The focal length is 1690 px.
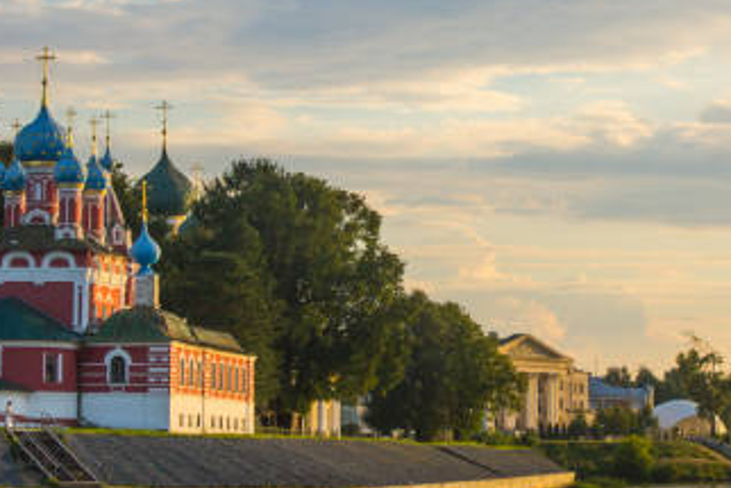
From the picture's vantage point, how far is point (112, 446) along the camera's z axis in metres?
75.9

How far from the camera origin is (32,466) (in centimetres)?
7019

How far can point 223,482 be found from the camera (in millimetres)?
75089

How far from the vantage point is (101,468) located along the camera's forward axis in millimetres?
71656

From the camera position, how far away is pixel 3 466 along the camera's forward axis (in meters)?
69.7

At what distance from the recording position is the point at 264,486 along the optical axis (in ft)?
248

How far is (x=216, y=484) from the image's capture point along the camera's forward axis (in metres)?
74.4

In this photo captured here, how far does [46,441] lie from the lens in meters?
73.3
